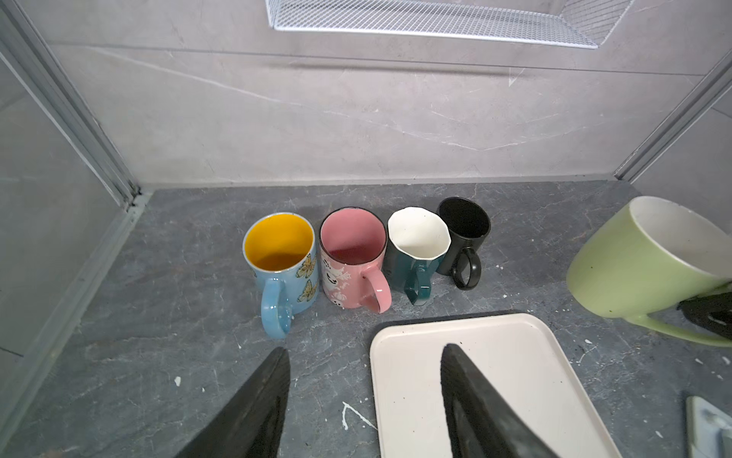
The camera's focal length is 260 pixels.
Question: Which direction, right or left in the image, do you nudge the pink mug seen at (352, 229) to move it farther from the light green mug seen at (657, 256)?
Answer: left

Question: If the light green mug seen at (657, 256) and the blue butterfly mug seen at (278, 247) were packed into a tray keeping their left-to-right order from the photo, which end would the blue butterfly mug seen at (278, 247) go in, left or right?
Answer: left

Question: Is the gripper's right side, from the camera's view, the side facing the black mug seen at (466, 218)?
Answer: yes

Question: From the camera's spot, on which side of the blue butterfly mug seen at (278, 247) should I tell someone to look for the black mug seen at (466, 218), right or left?
Answer: right

Question: Suppose the blue butterfly mug seen at (278, 247) and the light green mug seen at (657, 256) were aligned directly in front of the lens, one behind the other. Which would be hidden, the light green mug seen at (657, 256) or the blue butterfly mug seen at (278, 247)?
Answer: the blue butterfly mug

